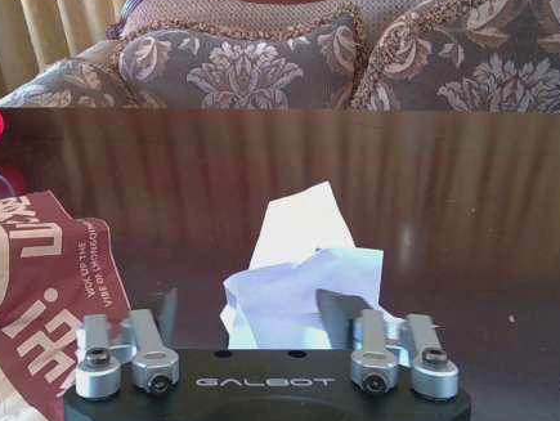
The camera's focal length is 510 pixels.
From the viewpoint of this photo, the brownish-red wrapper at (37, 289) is 235 millimetres away.
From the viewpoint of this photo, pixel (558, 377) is 212 millimetres away.
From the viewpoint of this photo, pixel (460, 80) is 1238 millimetres away.
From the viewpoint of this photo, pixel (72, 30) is 2241 millimetres away.
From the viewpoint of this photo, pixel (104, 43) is 1664 millimetres away.
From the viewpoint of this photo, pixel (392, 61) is 1276 millimetres away.
